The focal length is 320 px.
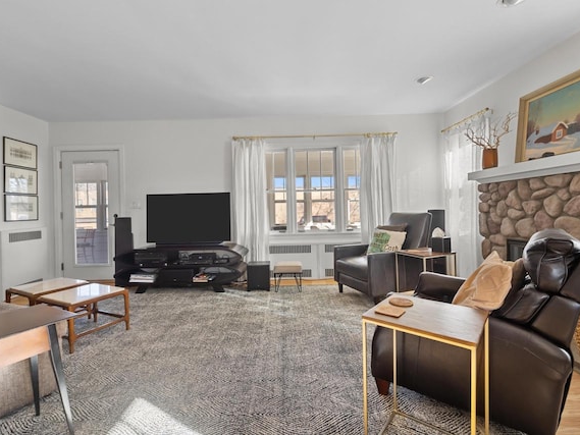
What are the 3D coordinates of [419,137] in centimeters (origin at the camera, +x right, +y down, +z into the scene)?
(189, -118, 473)

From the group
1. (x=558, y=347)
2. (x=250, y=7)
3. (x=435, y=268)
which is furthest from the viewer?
(x=435, y=268)

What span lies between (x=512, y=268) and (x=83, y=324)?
3339mm

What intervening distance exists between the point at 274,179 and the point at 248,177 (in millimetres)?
442

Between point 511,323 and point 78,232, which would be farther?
point 78,232

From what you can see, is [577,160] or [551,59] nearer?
[577,160]

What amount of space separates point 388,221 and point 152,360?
3.23m

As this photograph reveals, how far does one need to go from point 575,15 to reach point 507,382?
269 cm

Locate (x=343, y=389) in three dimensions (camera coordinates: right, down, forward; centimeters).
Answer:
(30, 99, 184)

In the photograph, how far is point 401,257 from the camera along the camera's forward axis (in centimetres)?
348

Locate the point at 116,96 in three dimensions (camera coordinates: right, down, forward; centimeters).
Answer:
(-204, -142, 367)

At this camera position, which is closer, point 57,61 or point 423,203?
point 57,61

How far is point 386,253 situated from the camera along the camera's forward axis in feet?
11.3

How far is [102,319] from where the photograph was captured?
9.95 ft

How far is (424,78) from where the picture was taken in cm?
347

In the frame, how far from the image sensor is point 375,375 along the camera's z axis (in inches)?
69.2

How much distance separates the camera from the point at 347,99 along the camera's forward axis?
401 centimetres

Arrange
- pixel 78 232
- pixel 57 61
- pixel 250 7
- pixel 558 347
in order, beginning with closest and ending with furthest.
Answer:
pixel 558 347, pixel 250 7, pixel 57 61, pixel 78 232

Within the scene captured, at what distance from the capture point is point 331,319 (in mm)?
3004

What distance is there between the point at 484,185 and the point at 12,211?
227 inches

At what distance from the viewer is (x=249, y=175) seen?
458cm

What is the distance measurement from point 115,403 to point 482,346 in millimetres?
1887

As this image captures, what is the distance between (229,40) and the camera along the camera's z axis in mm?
2545
